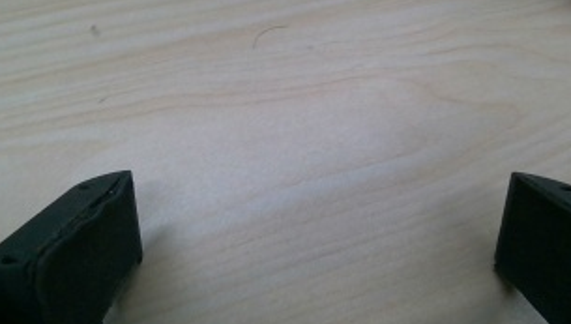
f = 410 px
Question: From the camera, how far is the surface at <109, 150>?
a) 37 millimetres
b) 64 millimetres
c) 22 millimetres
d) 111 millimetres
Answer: d)

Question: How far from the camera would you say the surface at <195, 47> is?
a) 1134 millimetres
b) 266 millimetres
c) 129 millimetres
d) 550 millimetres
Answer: c)

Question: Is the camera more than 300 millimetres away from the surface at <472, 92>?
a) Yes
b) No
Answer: b)

